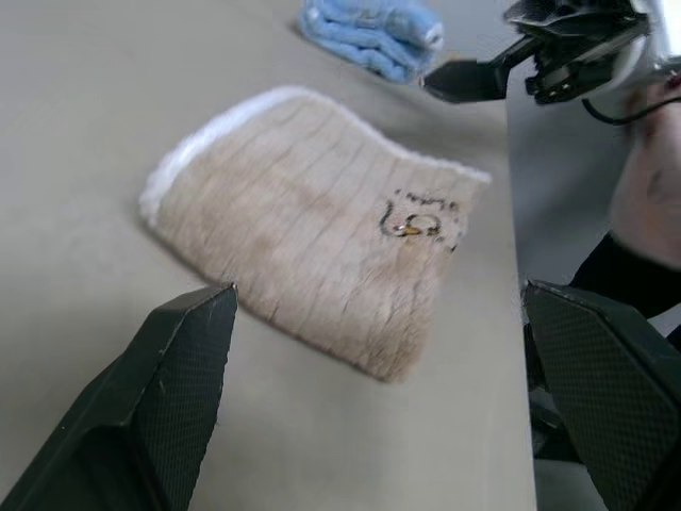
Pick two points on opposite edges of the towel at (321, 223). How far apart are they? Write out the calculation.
Physical size ≈ 13.0 cm
Edges: (171, 152), (439, 280)
Size in the image = √((439 - 171)² + (280 - 152)²) = 297 px
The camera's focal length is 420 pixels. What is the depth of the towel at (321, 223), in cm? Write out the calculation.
Distance = focal length × physical size / size in the image = 420 × 13.0 / 297 = 18.4 cm
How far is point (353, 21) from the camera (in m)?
0.426
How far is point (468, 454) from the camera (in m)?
0.160
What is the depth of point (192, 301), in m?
0.083
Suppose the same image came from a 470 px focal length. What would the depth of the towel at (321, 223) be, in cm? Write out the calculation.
Distance = focal length × physical size / size in the image = 470 × 13.0 / 297 = 20.6 cm
